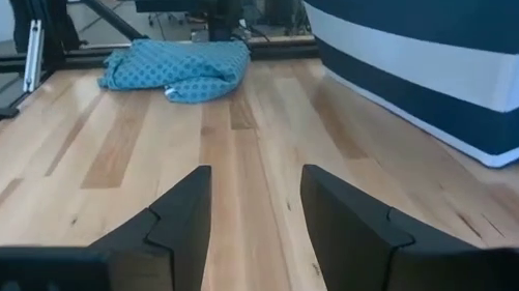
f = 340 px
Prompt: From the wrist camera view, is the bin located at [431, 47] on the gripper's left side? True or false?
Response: false

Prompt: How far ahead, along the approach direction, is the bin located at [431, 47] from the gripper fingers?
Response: 248 millimeters

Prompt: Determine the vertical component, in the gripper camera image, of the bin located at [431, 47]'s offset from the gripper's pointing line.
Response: 6 millimeters up

